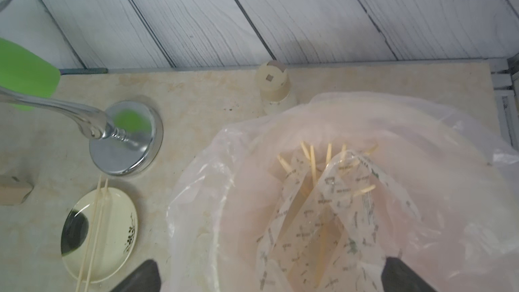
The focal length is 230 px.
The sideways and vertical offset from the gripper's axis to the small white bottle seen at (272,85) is 0.4 centimetres left and 0.1 centimetres up.
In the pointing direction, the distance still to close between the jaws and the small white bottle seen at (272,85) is 26.0 centimetres.
